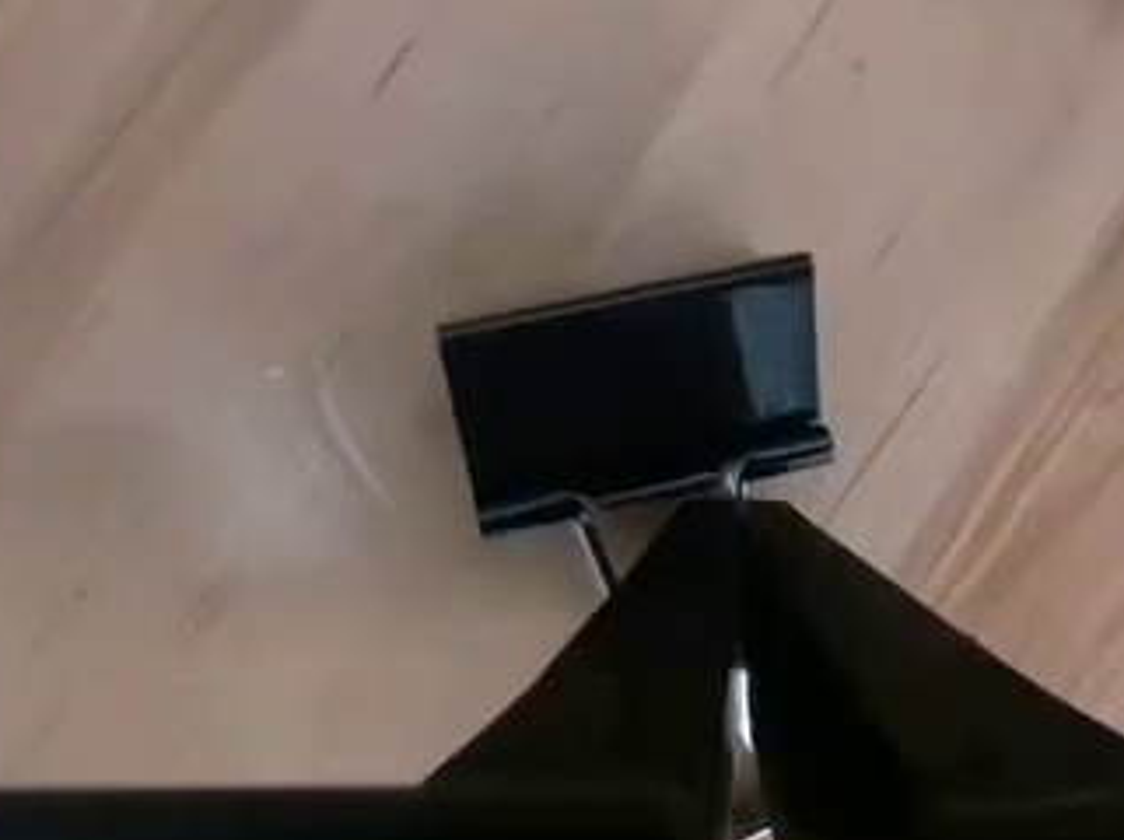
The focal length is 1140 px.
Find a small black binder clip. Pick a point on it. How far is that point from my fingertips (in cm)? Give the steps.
Where the fingertips would meet: at (751, 543), depth ≈ 10.9 cm
Small black binder clip: at (628, 393), depth ≈ 9.8 cm
Ahead = object depth - fingertip depth = 9.8 - 10.9 = -1.1 cm
Right of the fingertips ≈ -1.2 cm
Down from the fingertips ≈ -1.5 cm
Total distance = sqrt(ahead^2 + right^2 + down^2) = sqrt((-1.1)^2 + (-1.2)^2 + (-1.5)^2) = 2.2 cm
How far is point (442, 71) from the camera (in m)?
0.098
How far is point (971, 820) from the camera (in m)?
0.052
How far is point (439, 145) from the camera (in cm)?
9.8
